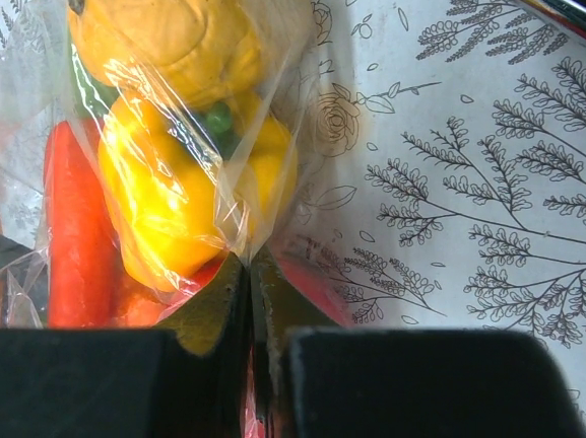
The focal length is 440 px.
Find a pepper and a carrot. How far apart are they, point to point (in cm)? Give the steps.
Pepper: pixel (161, 197), depth ≈ 14.0 cm
Carrot: pixel (83, 250), depth ≈ 18.0 cm
Offset across the image ≈ 4.6 cm
Depth offset = 18.0 − 14.0 = 4.0 cm
Straight-line distance = √(offset across the image² + depth offset²) = √(4.6² + 4.0²) = 6.1 cm
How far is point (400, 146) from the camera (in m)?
0.163
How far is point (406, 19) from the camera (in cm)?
15.3
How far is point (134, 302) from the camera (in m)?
0.174
